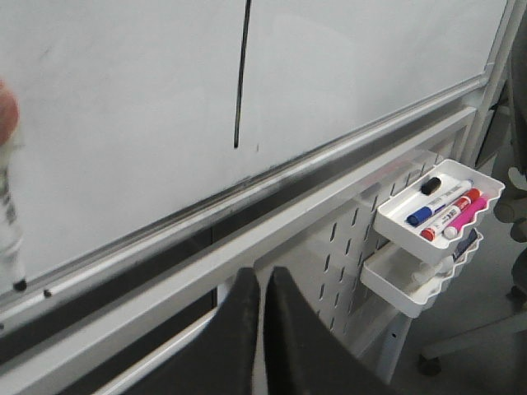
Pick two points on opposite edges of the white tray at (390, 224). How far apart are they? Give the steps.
Actual size ≈ 9.6 cm
Edge pixels: (413, 183), (467, 233)
Apparent size = √((467 - 413)² + (233 - 183)²) = 74 px
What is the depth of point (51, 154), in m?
0.165
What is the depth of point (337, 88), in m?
0.299
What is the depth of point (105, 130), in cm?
17.8
